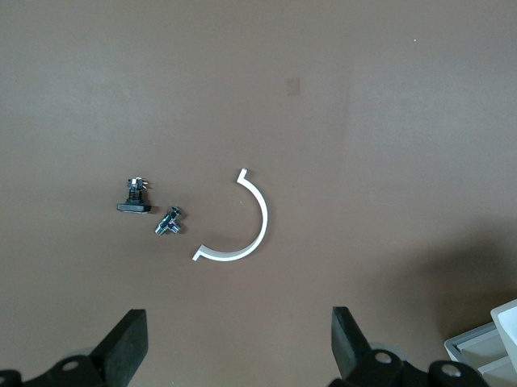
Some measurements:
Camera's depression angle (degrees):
81
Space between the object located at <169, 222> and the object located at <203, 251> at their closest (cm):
4.9
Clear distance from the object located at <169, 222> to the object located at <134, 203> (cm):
2.9
